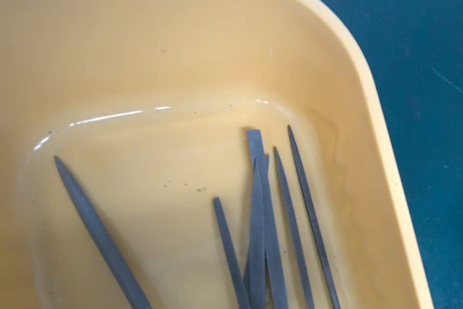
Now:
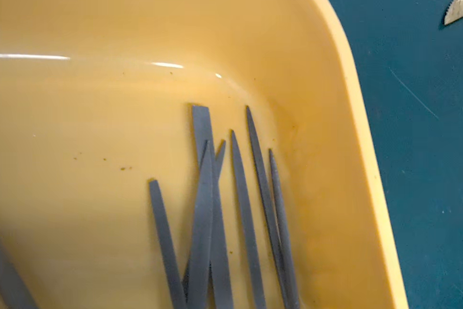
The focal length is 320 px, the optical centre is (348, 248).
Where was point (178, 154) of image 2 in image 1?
[239, 174]
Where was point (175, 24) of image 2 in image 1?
[231, 67]
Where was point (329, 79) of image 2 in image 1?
[353, 99]
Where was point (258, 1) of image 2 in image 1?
[293, 37]
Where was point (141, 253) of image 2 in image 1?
[215, 256]
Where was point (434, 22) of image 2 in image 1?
out of view
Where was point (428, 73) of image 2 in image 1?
out of view
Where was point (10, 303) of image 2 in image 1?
[130, 297]
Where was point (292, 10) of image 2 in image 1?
[320, 41]
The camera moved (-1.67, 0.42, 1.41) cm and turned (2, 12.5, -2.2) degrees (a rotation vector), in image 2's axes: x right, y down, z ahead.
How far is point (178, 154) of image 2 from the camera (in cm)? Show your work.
Match in image 1: (239, 174)
Lens distortion: small, but non-square pixels can throw off triangulation
Depth ≈ 13.8 cm
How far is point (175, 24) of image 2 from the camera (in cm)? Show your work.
Match in image 1: (231, 67)
Lens distortion: small, but non-square pixels can throw off triangulation
Depth ≈ 12.7 cm
